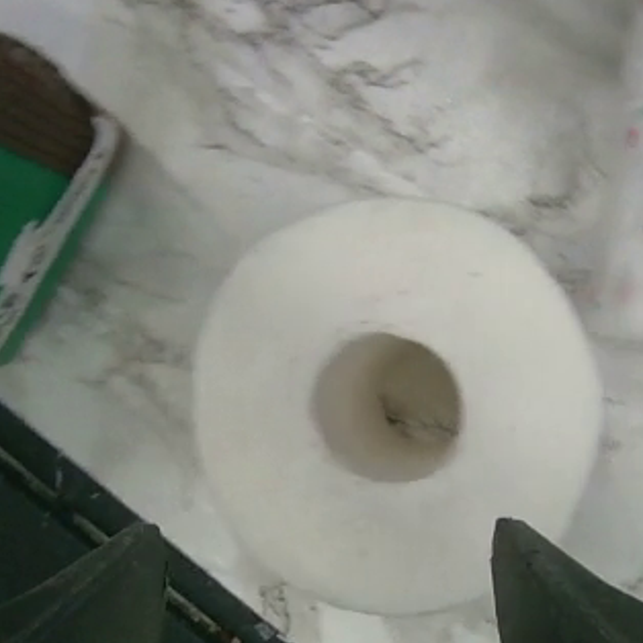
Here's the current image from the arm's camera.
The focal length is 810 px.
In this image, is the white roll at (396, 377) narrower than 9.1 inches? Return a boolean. true
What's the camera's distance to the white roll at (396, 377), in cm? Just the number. 31.8
